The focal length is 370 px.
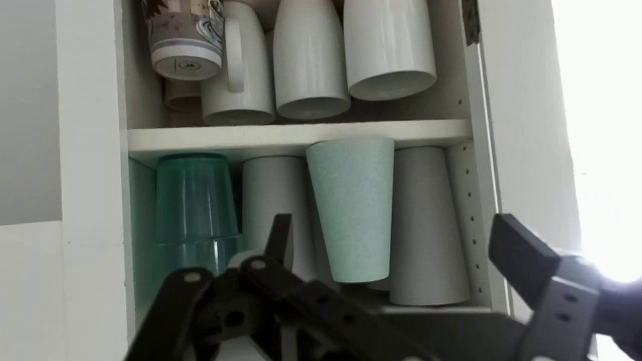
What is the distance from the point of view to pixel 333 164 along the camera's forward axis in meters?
0.333

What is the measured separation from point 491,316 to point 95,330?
31.6 centimetres

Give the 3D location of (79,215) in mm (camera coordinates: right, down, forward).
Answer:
(-197, 27, 300)

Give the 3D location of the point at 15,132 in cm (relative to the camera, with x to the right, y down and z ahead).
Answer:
(-49.5, -8.0, 59.5)

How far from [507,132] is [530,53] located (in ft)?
0.225

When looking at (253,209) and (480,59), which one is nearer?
(480,59)

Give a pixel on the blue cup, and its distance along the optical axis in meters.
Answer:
(354, 210), 0.328 meters

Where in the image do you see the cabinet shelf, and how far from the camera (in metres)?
[225, 140], 0.327 metres

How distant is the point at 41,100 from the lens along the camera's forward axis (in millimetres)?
610

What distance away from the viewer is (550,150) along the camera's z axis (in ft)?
0.967

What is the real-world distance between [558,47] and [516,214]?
0.141m

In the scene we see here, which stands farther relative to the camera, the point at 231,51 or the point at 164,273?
the point at 231,51

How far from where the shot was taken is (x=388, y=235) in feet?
1.111

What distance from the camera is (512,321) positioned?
3.69 inches

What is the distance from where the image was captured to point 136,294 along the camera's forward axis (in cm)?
32.5

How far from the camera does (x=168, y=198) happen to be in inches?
13.28

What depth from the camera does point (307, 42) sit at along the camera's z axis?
436 mm

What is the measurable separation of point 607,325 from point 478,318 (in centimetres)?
5.3
